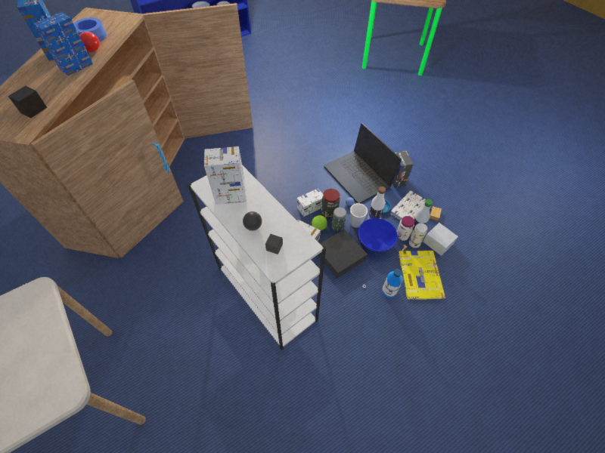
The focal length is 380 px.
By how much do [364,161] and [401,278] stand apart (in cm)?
78.4

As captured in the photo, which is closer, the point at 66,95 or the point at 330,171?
the point at 66,95

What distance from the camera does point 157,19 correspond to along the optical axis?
1619mm

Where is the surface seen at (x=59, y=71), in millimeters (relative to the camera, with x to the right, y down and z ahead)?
(-880, -563, 1360)

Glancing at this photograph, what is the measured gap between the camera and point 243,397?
1382mm

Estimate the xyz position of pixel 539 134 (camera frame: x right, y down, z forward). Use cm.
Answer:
(139.0, -54.3, 220.3)

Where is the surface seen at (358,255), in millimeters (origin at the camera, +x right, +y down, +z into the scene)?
(246, 129, 1664)

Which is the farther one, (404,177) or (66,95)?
(404,177)

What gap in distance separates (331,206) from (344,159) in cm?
41.6

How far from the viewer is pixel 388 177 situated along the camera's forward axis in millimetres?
1933

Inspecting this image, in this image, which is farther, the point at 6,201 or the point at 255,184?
the point at 6,201

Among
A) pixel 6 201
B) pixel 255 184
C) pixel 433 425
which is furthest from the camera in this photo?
pixel 6 201

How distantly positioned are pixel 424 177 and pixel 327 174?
0.520 metres

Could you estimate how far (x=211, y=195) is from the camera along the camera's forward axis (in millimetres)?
1186

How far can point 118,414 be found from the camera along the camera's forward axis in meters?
1.149

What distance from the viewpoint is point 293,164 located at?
2.054 metres

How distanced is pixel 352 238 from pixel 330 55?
157.7cm

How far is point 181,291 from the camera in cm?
162.0

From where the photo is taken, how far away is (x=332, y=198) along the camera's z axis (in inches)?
68.36

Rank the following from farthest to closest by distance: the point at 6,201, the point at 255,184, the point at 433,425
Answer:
the point at 6,201 → the point at 433,425 → the point at 255,184

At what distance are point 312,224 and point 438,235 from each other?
0.576 metres

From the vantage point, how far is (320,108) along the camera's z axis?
2325mm

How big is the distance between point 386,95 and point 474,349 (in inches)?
63.76
